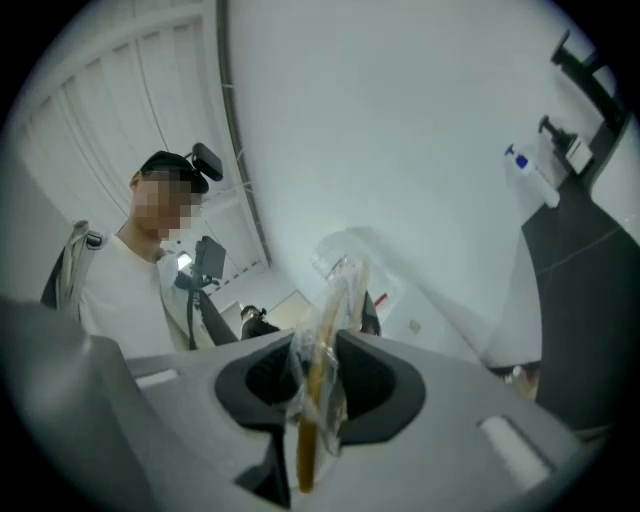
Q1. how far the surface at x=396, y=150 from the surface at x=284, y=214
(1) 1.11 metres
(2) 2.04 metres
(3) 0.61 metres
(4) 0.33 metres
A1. 1

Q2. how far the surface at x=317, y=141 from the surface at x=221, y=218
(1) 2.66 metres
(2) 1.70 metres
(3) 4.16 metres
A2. 2

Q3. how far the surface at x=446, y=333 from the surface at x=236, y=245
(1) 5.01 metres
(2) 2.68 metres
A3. 2

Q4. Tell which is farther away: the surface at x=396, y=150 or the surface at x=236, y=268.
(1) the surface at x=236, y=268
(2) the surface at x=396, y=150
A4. 1

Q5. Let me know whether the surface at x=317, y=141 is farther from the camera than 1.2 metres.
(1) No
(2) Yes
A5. 1

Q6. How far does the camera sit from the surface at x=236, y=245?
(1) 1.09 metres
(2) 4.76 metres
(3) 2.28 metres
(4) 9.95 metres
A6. 3

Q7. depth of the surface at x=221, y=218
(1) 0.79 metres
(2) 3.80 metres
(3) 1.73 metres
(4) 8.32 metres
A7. 3

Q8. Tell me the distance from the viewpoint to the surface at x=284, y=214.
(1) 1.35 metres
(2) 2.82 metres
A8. 1

